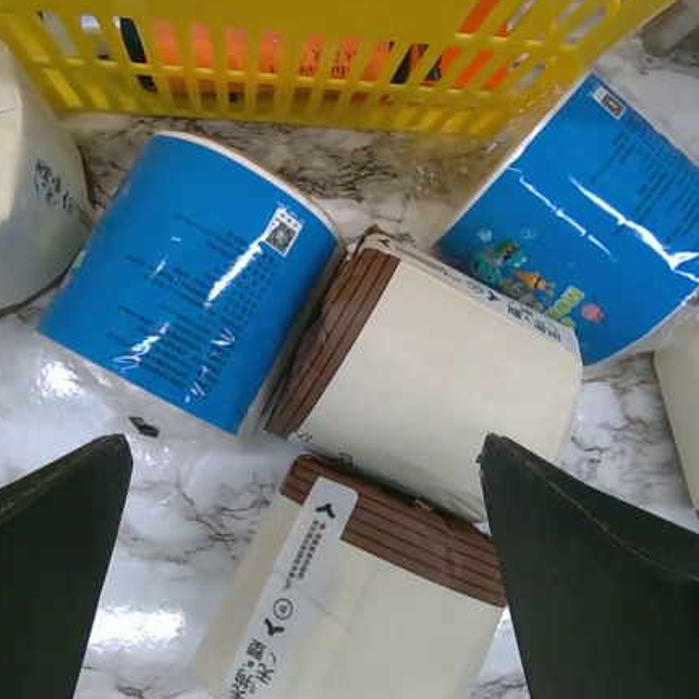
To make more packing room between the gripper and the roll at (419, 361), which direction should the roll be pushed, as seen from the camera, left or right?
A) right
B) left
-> A
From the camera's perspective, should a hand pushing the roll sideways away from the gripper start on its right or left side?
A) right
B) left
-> B
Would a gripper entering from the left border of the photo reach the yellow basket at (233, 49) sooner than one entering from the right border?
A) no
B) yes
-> B
